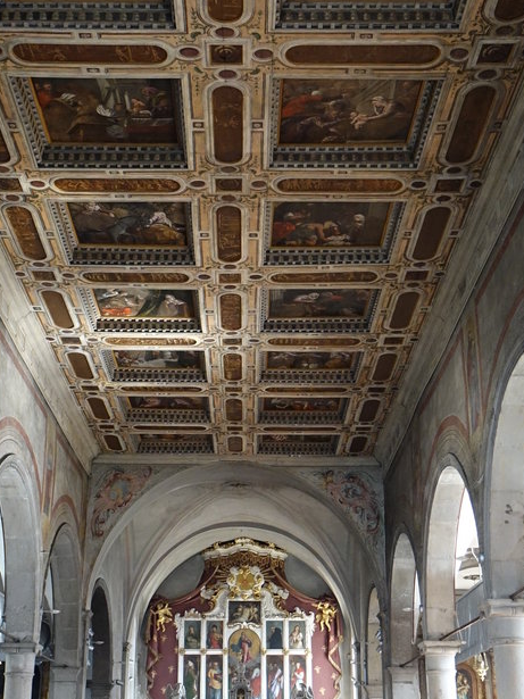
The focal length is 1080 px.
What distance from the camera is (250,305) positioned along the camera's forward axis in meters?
16.1

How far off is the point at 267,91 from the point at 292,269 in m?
4.12

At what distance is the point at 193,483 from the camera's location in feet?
75.7

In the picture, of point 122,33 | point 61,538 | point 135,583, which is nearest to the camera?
point 122,33

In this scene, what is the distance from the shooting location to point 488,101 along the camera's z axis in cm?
1121

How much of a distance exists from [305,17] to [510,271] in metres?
3.96

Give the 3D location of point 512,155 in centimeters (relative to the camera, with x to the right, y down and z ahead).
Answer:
(271, -211, 1177)

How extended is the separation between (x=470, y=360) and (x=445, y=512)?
12.3 feet

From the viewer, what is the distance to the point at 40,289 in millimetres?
15449

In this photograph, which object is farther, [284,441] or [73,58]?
[284,441]

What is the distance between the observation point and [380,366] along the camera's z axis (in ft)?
60.2

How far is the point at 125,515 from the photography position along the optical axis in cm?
2240

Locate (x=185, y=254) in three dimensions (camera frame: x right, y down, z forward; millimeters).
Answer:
(-1031, -1290, 14574)

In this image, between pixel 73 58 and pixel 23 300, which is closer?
pixel 73 58

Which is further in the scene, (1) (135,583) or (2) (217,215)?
(1) (135,583)

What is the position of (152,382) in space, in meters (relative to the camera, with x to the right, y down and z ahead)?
(-1.92, 0.58, 18.97)

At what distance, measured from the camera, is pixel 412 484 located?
19105mm

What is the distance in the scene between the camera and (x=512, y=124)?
11.4 meters

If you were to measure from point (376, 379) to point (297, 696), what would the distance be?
1895 centimetres

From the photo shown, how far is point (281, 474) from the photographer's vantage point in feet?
74.7

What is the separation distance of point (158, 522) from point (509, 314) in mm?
18265

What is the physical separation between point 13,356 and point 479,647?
40.6 ft

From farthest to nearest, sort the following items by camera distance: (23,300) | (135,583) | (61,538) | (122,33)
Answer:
(135,583), (61,538), (23,300), (122,33)
